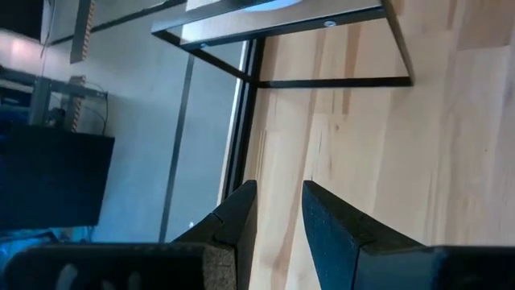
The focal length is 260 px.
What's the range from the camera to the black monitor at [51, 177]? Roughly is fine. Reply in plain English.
The black monitor at [51, 177] sits 2.15 m from the camera.
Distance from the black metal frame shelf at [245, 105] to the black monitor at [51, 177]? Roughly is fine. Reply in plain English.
The segment joining the black monitor at [51, 177] and the black metal frame shelf at [245, 105] has a length of 2.47 m.
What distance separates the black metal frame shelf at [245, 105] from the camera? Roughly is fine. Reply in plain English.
The black metal frame shelf at [245, 105] sits 0.39 m from the camera.
